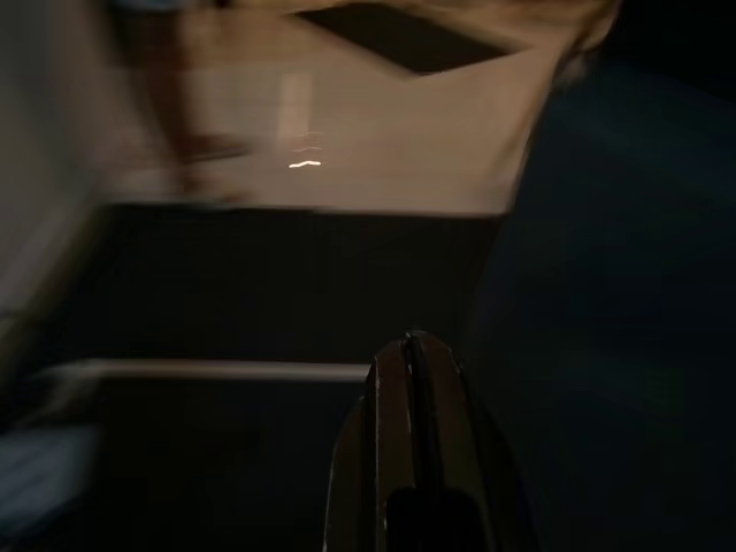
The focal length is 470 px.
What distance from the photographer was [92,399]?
0.882m

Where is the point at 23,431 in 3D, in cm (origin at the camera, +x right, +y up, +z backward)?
(-63.3, -29.6, -85.3)

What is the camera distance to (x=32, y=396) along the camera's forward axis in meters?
0.880

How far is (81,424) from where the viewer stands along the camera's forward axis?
862 millimetres

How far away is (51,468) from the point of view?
834mm

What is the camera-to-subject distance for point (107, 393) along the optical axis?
888 mm

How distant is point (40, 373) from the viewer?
901 mm

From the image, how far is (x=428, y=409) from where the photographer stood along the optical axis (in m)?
0.082

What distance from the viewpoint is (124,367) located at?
92.2 centimetres

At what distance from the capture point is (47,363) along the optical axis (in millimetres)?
912
